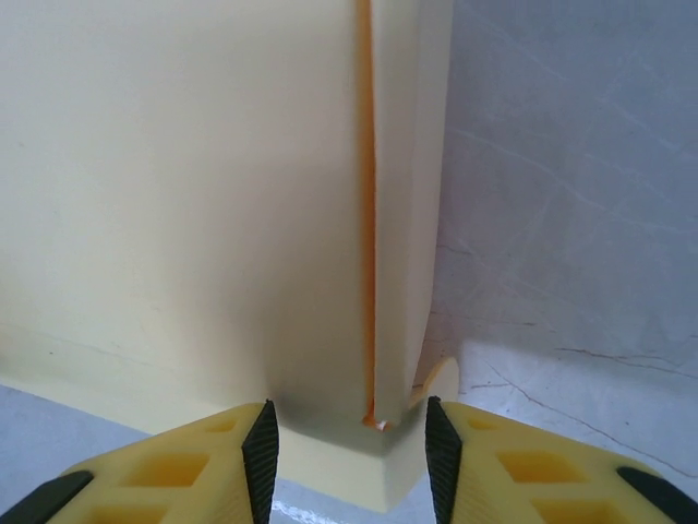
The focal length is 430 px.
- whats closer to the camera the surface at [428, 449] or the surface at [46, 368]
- the surface at [428, 449]
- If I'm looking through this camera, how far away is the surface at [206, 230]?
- roughly 88mm
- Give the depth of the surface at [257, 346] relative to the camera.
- roughly 94mm
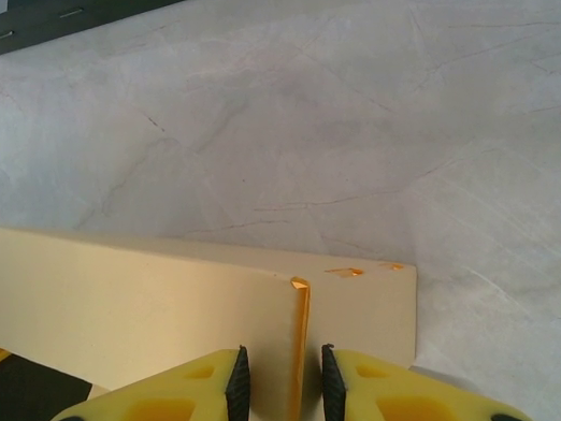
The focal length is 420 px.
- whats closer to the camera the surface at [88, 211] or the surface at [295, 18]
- the surface at [295, 18]
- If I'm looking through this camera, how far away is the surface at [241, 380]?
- roughly 80mm
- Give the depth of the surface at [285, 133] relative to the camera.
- roughly 210mm
